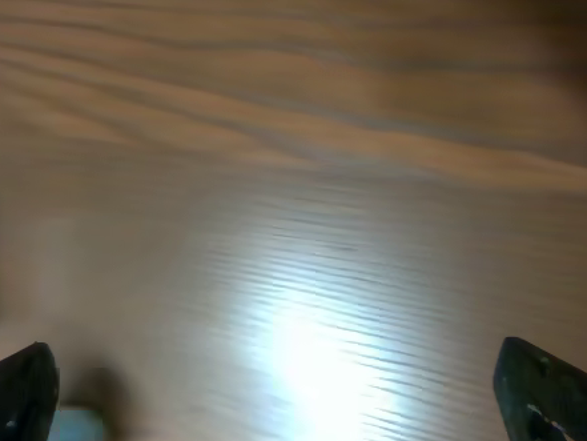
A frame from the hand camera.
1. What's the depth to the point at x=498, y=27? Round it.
17 cm.
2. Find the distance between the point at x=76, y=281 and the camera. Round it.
26 cm.
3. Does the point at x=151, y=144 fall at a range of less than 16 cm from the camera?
No.
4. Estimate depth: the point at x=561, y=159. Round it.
17 cm.
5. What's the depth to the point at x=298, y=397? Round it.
23 cm.
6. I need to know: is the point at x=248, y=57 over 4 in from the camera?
Yes.
